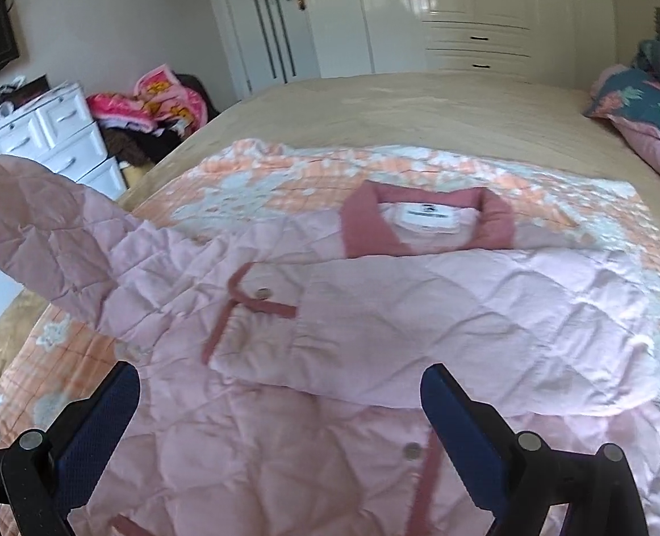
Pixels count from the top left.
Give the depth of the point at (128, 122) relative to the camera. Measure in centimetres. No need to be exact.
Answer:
137
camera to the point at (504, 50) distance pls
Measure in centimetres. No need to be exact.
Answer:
185
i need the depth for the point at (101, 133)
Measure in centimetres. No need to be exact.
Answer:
129
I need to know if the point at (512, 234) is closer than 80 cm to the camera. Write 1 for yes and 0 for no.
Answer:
1
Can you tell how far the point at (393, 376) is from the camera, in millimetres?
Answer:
253
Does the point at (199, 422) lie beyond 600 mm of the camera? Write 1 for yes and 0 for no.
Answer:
0
